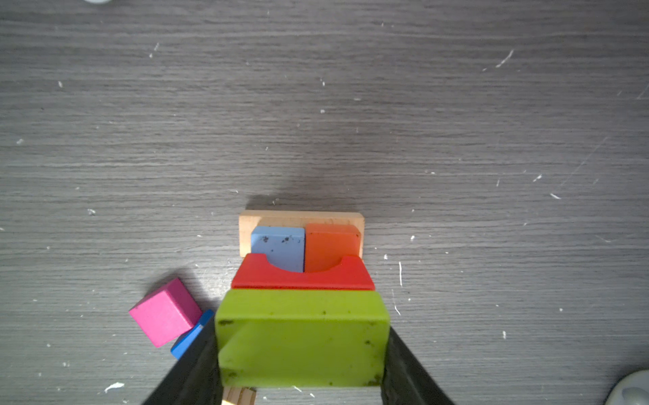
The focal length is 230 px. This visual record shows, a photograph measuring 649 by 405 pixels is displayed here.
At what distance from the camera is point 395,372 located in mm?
66

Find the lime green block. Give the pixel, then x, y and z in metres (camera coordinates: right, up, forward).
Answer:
[302,336], at (-0.004, -0.043, 0.078)

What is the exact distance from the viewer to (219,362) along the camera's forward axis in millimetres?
76

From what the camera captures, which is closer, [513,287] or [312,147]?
[312,147]

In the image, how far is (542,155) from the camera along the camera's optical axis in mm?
140

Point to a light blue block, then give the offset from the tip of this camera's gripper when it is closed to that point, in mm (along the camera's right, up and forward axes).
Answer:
[279,247], offset (-17, 28, 26)

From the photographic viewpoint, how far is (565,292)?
6.25 inches

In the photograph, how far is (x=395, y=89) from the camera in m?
0.131

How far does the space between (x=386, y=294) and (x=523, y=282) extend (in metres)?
0.095

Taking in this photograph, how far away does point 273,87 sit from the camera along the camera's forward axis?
0.131 m

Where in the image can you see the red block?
(302, 278)

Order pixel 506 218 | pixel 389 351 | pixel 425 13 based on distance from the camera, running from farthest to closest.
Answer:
pixel 506 218, pixel 425 13, pixel 389 351

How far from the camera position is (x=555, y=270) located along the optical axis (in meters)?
0.155

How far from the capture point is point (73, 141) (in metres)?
0.135

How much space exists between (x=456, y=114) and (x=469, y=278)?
0.103 meters

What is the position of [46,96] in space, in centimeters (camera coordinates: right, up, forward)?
(-15.4, 5.8, 13.0)

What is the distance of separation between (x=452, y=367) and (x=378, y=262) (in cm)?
10.0

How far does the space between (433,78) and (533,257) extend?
13.1 centimetres

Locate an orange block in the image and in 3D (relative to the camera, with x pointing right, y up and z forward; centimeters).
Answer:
(331, 247), at (1.0, -2.2, 12.1)

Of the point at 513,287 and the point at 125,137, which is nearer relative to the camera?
the point at 125,137

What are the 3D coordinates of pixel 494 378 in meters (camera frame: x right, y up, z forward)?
(0.137, -0.125, 0.172)
